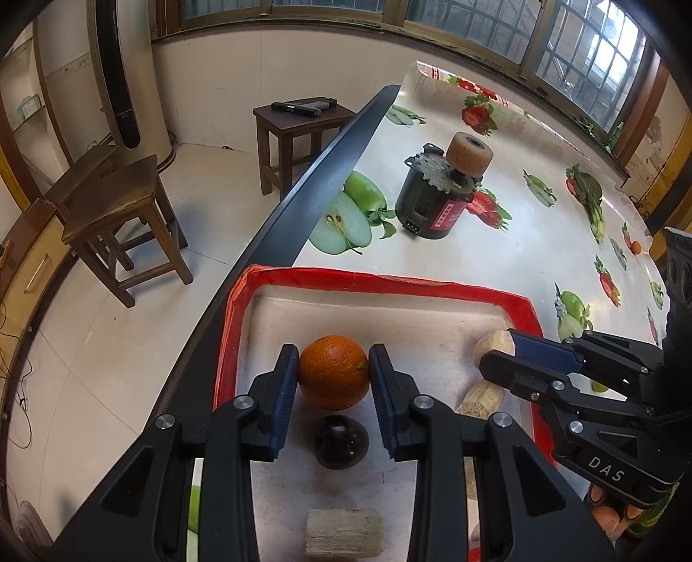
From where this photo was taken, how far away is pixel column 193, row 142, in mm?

1512 millimeters

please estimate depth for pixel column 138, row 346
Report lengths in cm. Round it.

82 centimeters

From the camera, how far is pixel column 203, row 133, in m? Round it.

1.44 meters

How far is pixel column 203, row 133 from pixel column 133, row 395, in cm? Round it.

161 centimeters

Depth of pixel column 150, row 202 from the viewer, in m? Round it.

0.61 meters

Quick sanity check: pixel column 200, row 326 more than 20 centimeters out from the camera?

No

